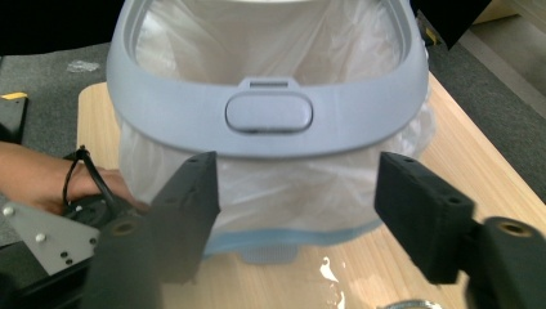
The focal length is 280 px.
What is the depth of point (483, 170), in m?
0.40
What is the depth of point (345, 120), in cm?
13.3
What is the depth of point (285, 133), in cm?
13.1
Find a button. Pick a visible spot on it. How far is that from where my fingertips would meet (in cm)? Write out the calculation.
Where the fingertips would meet: at (294, 170), depth: about 11.2 cm
Button: at (268, 112), depth: about 13.3 cm
Ahead = object depth - fingertip depth = 13.3 - 11.2 = 2.1 cm
Right of the fingertips: about -1.1 cm
Down from the fingertips: about -2.6 cm
Straight-line distance = sqrt(ahead^2 + right^2 + down^2) = sqrt(2.1^2 + (-1.1)^2 + (-2.6)^2) = 3.5 cm
